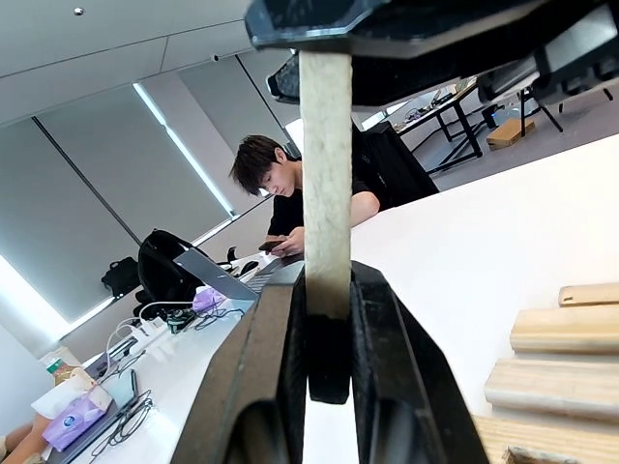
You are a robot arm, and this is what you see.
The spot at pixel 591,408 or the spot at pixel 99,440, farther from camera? Probably the spot at pixel 99,440.
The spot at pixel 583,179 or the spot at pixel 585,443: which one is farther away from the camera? I think the spot at pixel 583,179.
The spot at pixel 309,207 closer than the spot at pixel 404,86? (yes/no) Yes.
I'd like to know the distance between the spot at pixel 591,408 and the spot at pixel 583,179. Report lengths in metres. 0.394 m
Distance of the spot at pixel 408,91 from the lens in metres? It's roughly 0.116 m from the lens.
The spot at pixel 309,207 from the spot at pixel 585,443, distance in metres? It's about 0.210 m.
